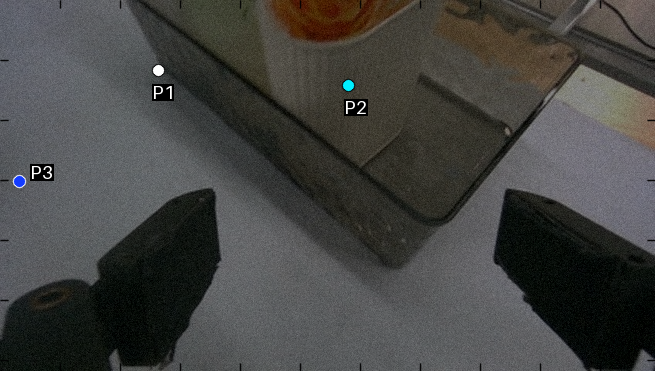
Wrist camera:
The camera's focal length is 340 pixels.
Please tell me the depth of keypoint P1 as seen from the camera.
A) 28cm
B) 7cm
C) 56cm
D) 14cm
A
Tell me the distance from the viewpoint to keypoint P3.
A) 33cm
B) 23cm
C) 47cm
B
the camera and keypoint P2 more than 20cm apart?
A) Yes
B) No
B
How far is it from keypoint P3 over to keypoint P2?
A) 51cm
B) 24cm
B
